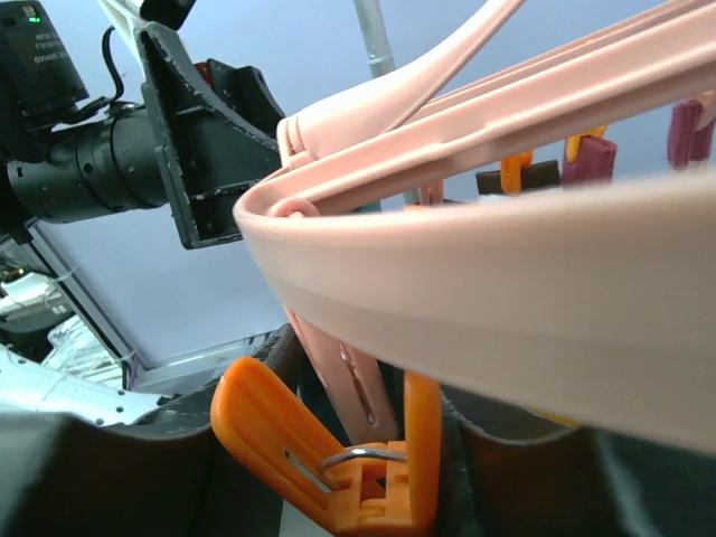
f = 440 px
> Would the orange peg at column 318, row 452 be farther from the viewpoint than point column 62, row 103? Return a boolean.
false
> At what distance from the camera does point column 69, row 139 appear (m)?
Roughly 0.253 m from the viewpoint.
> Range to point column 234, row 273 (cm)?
Depth: 69.5 cm.
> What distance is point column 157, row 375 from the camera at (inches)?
Approximately 30.0 in.
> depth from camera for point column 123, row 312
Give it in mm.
Looks like 732 mm.
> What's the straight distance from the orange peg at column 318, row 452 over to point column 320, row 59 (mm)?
Around 536 mm, point to point.
